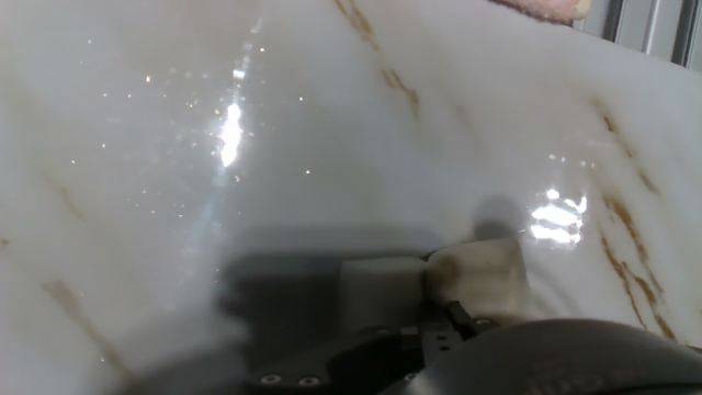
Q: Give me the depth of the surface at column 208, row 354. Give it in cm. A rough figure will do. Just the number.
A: 21
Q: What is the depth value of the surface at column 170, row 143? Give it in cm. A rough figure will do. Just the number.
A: 20
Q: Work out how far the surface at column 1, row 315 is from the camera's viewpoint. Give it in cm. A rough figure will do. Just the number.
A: 19
